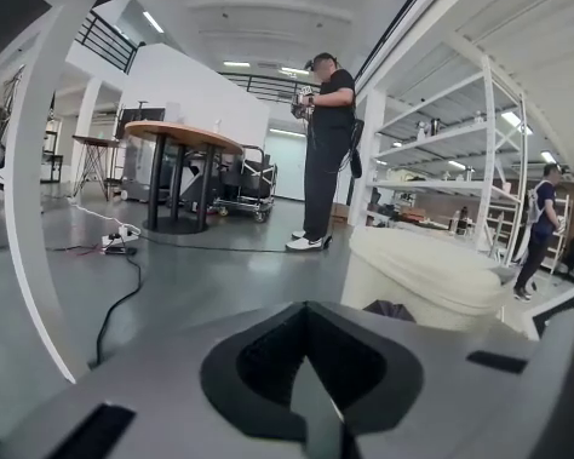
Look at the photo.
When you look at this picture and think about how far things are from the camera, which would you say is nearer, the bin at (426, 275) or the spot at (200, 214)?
the bin at (426, 275)
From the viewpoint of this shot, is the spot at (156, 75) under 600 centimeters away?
yes
